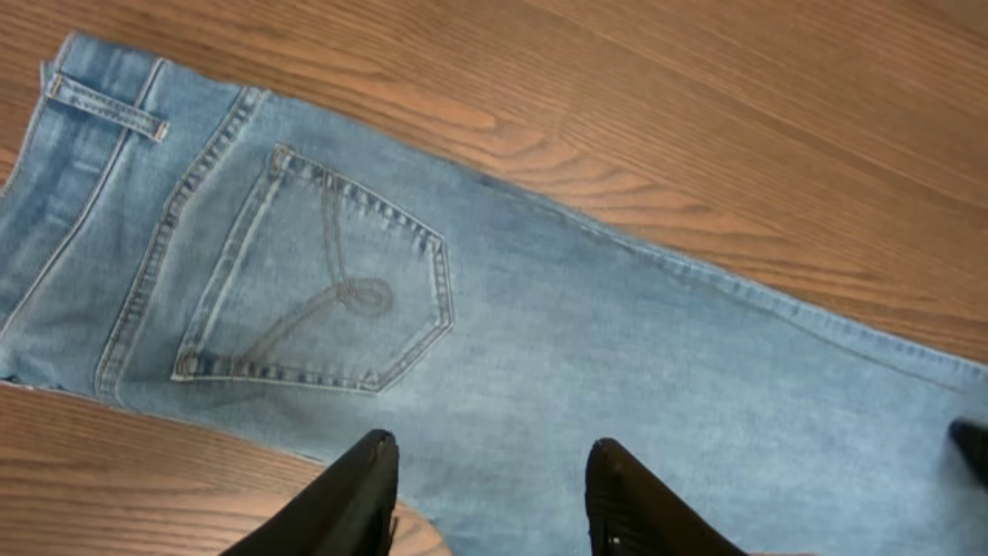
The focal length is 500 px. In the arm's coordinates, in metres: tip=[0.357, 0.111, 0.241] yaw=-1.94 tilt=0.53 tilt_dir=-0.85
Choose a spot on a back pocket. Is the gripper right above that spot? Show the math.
Back pocket: at (324, 311)
Where the gripper would land: (394, 330)
Gap right in the image: about -0.046 m
Gap up in the image: about 0.013 m
Image right, in the arm's axes = (cos(yaw), sin(yaw)) = (cos(-1.94), sin(-1.94)) = (-0.361, -0.933)
Image up, in the arm's axes = (-sin(yaw), cos(yaw)) = (0.933, -0.361)
Move = gap right * image right + gap up * image up = -0.046 * (-0.361, -0.933) + 0.013 * (0.933, -0.361) = (0.029, 0.038) m
New position = tip + move = (0.357, 0.111) + (0.029, 0.038) = (0.386, 0.149) m
Length of the move = sqrt(0.029^2 + 0.038^2) = 0.048 m
Lined up (within 0.02 m)? 0.048 >= 0.02, so no
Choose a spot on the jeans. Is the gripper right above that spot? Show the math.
Jeans: at (283, 284)
Where the gripper would land: (394, 330)
Gap right in the image: about -0.070 m
Gap up in the image: about 0.030 m
Image right, in the arm's axes = (cos(yaw), sin(yaw)) = (cos(-1.94), sin(-1.94)) = (-0.361, -0.933)
Image up, in the arm's axes = (-sin(yaw), cos(yaw)) = (0.933, -0.361)
Move = gap right * image right + gap up * image up = -0.070 * (-0.361, -0.933) + 0.030 * (0.933, -0.361) = (0.053, 0.054) m
New position = tip + move = (0.357, 0.111) + (0.053, 0.054) = (0.410, 0.165) m
Length of the move = sqrt(0.053^2 + 0.054^2) = 0.076 m
Lined up (within 0.02 m)? 0.076 >= 0.02, so no
